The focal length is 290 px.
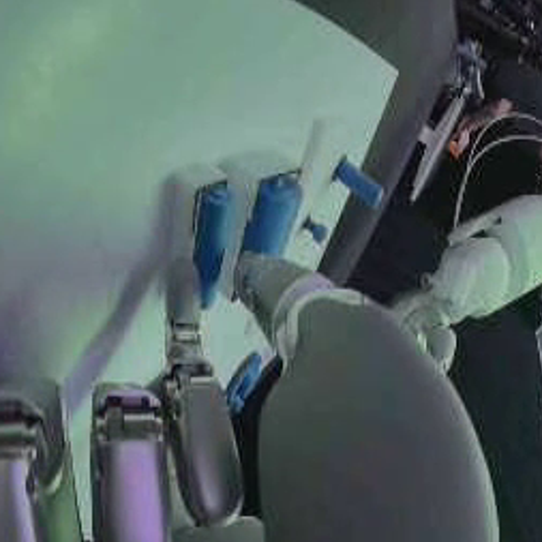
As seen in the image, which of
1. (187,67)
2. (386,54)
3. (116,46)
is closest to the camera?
(116,46)

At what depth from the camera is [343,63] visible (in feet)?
0.607

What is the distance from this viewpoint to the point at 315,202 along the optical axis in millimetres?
254

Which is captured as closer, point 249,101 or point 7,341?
point 7,341

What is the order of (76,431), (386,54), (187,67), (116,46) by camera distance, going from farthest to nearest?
(386,54) → (76,431) → (187,67) → (116,46)

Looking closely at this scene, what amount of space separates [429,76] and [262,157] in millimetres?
454

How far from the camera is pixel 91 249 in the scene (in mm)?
94

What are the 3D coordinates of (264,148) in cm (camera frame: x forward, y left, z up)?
(16.1, 0.3, 5.5)

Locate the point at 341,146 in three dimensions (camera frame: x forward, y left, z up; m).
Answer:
(0.248, -0.062, 0.088)

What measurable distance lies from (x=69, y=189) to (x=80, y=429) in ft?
0.369

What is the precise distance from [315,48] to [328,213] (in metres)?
0.166

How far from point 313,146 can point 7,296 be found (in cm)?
19.0

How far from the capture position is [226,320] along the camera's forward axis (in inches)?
9.12

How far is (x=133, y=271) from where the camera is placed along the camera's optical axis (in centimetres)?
11.9

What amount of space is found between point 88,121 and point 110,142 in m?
0.011

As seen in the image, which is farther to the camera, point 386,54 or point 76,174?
point 386,54

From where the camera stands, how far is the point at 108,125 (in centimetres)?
8.0

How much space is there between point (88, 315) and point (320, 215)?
0.225 meters

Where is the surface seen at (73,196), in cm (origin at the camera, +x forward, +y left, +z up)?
(8.0, 6.2, 2.3)

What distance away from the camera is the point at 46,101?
0.060 meters

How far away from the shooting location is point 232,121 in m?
0.129

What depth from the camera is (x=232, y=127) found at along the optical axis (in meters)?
0.132

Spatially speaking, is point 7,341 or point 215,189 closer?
point 7,341
